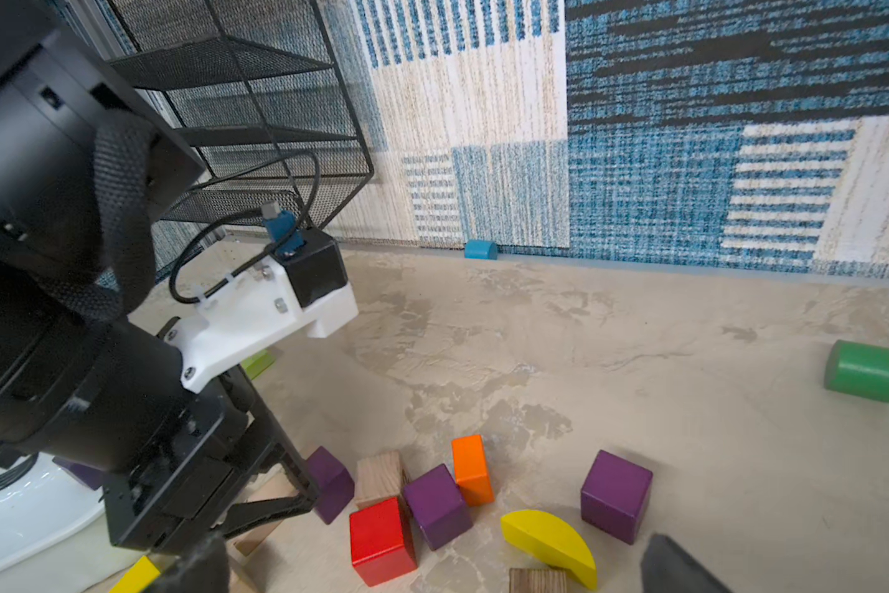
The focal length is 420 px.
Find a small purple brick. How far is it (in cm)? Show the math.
Position in the image: (433, 497)
Edge pixels: (415, 519), (461, 495)
Span in the image = sqrt((461 - 415)**2 + (519 - 495)**2) = 52 px
Physical span ~ 2.9 cm
Distance = focal length * physical span / span in the image = 420 * 2.9 / 52 = 23.4 cm
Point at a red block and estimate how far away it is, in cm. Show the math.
Position in the image: (379, 528)
Edge pixels: (351, 553), (410, 531)
Span in the image = sqrt((410 - 351)**2 + (553 - 531)**2) = 63 px
Physical span ~ 3.4 cm
Distance = focal length * physical span / span in the image = 420 * 3.4 / 63 = 22.7 cm
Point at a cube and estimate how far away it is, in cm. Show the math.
Position in the image: (616, 487)
Edge pixels: (601, 529), (629, 462)
Span in the image = sqrt((629 - 601)**2 + (529 - 462)**2) = 73 px
Physical span ~ 3.8 cm
Distance = focal length * physical span / span in the image = 420 * 3.8 / 73 = 21.9 cm
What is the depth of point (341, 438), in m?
0.337
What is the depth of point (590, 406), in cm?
30.3
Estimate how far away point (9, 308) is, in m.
0.143
